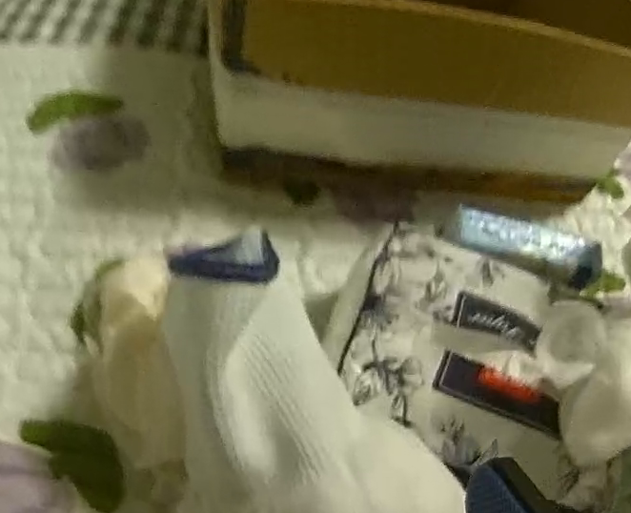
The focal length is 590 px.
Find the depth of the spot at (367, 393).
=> About 7.1 inches.
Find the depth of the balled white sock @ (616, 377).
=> About 6.8 inches.
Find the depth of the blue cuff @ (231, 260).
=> About 5.7 inches.
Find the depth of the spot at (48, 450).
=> About 6.9 inches.
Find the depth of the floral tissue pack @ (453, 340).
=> About 7.2 inches.
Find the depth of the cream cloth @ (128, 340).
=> About 7.3 inches.
